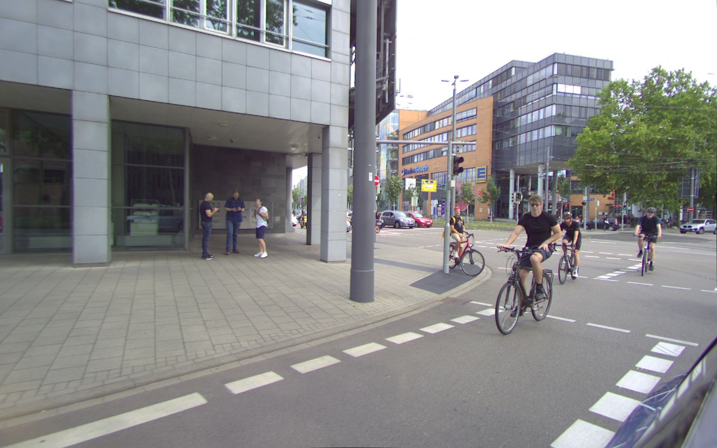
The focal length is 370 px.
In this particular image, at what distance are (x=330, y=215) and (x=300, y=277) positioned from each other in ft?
9.88

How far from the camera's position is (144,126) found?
11.5 meters

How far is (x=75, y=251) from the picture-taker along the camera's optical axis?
8.01 metres

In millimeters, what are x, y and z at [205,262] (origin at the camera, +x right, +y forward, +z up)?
(-3695, 9231, -1020)

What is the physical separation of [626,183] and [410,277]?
55011 millimetres

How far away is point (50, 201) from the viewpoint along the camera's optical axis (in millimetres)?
9830

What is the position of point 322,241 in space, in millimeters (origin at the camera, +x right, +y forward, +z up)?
(-956, 11266, -641)

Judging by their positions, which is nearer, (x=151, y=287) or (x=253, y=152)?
(x=151, y=287)

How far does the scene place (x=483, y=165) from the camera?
7166 cm

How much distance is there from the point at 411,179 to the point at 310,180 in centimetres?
5271

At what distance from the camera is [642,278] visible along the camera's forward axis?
9.36m

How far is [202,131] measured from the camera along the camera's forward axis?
12137mm

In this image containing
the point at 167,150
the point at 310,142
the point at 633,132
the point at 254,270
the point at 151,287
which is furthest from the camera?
the point at 633,132

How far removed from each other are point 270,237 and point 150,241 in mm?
7223

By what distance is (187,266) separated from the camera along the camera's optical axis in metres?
8.55

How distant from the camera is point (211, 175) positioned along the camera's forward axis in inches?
712

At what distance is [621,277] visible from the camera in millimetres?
9600

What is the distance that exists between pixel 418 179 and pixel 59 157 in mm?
61802

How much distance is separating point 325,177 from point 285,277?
12.7 ft

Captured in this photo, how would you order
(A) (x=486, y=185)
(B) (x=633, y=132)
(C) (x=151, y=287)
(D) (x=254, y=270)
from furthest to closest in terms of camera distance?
(A) (x=486, y=185) → (B) (x=633, y=132) → (D) (x=254, y=270) → (C) (x=151, y=287)

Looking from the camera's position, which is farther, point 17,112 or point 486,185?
point 486,185

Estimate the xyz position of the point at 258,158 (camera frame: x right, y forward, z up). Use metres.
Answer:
(-4.91, 19.09, 3.01)

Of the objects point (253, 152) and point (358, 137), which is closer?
point (358, 137)
